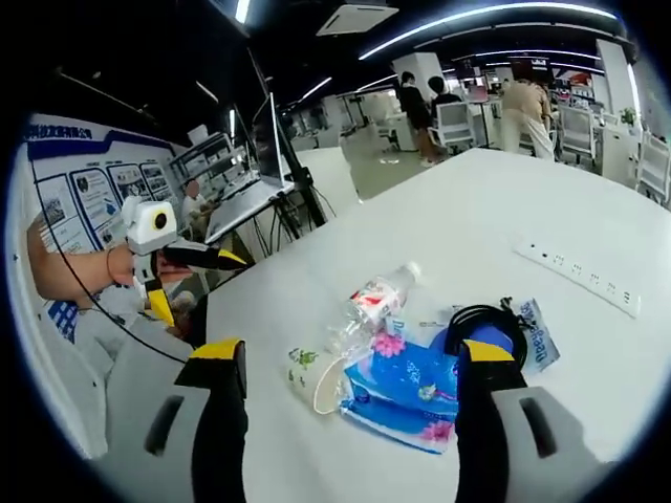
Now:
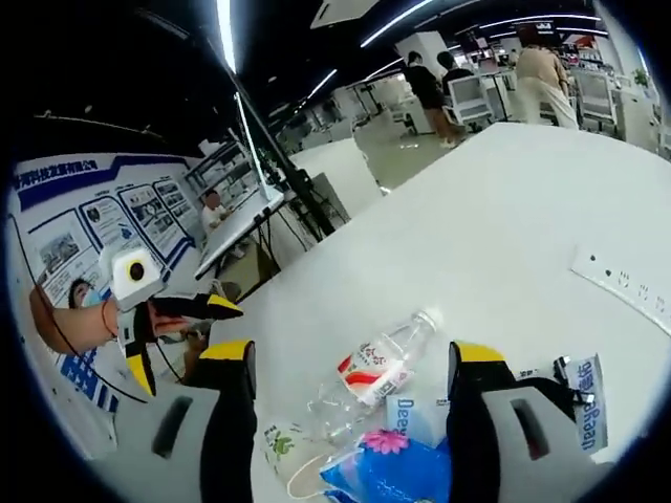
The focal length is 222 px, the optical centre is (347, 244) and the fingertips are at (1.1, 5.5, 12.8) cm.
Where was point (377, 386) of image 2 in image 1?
[380, 307]
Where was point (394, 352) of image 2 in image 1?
[390, 286]
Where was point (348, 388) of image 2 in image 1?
[359, 309]
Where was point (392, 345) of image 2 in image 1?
[387, 282]
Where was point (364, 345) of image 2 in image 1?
[368, 283]
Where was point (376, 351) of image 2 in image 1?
[378, 284]
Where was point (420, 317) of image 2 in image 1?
[406, 268]
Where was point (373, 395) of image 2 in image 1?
[377, 315]
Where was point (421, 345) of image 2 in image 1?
[406, 289]
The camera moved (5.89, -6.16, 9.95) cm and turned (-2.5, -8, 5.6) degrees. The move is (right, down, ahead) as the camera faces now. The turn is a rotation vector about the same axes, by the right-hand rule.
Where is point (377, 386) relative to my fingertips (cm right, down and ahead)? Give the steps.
In image 1: (380, 307)
Lens distortion: too large to triangulate
Depth by eye ~ 16.0 cm
Right of the camera ~ 2.6 cm
Down from the camera ~ 12.2 cm
From the fingertips = (right, down, depth) - fingertips = (2.6, 12.2, 16.0) - (1.1, 5.5, 12.8) = (1.5, 6.7, 3.2) cm
Between the fingers? no
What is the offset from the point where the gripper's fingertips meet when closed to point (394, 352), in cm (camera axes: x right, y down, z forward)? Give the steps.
In image 1: (390, 286)
Lens distortion: too large to triangulate
Depth by eye ~ 17.8 cm
Right of the camera ~ 4.2 cm
Down from the camera ~ 9.7 cm
From the fingertips = (right, down, depth) - fingertips = (4.2, 9.7, 17.8) - (1.1, 5.5, 12.8) = (3.1, 4.2, 5.0) cm
Between the fingers? no
